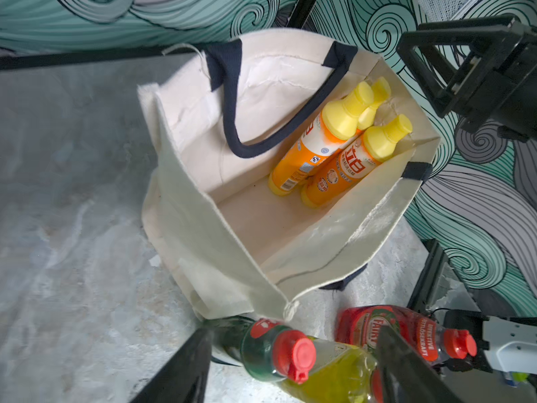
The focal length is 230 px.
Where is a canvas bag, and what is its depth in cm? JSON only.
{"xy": [251, 76], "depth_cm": 21.8}
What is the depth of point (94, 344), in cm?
25.6
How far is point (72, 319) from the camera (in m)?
0.254
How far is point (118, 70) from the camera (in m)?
0.380
